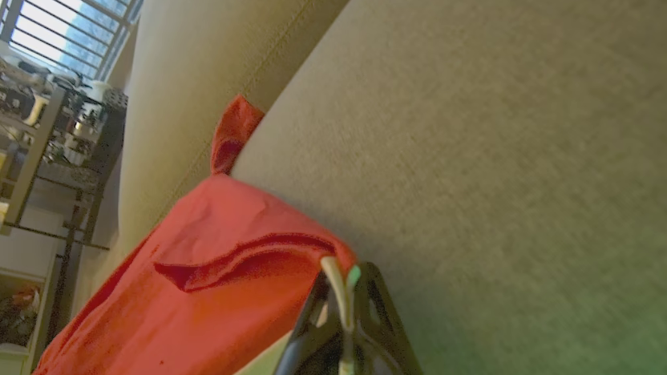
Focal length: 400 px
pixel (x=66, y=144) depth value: 239.7 cm
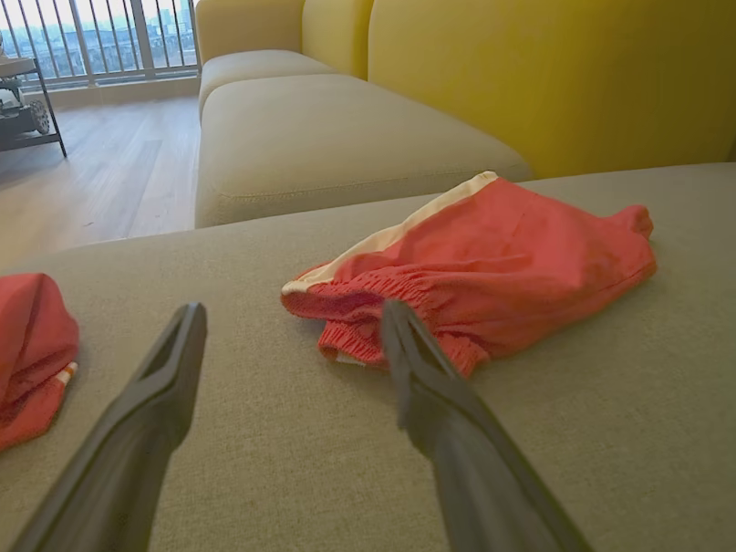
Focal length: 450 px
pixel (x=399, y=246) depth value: 34.7 cm
